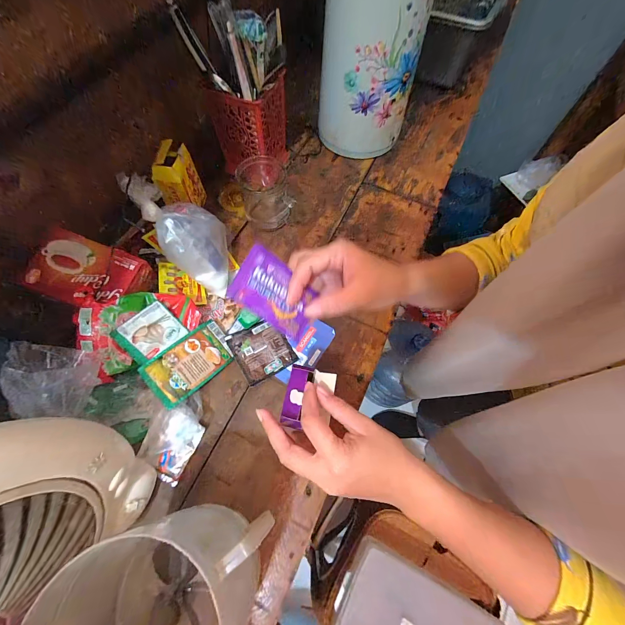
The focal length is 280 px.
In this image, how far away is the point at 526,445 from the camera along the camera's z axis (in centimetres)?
25.9

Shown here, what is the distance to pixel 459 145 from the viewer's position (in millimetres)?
546

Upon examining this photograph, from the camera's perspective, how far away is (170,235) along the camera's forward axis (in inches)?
13.33

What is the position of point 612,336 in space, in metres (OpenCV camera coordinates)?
(0.212, 0.017, 0.197)

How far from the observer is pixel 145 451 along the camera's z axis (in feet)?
1.072

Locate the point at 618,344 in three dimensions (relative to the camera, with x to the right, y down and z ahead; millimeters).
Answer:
(214, 22, 194)

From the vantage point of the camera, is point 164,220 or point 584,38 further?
point 584,38

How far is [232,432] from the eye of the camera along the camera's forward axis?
0.341 metres

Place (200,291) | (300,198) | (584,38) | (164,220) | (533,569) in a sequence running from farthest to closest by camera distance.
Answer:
(584,38) → (300,198) → (200,291) → (164,220) → (533,569)

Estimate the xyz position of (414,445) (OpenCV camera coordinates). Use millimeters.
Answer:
(397, 518, 1082)

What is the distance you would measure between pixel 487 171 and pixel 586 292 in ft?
3.517

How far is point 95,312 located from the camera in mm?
314

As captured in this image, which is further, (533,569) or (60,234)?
(60,234)

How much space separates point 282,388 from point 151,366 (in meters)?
0.159

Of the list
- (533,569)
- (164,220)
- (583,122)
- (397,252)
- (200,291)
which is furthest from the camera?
(583,122)

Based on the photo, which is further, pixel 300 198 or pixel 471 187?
pixel 471 187

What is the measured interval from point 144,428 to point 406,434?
102.4cm

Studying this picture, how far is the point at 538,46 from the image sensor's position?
2.539ft

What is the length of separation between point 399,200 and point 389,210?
1.27 inches

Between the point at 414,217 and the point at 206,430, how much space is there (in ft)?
1.510

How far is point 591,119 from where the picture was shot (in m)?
0.894

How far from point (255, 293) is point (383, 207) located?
360 mm

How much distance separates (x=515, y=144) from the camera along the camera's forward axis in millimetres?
959
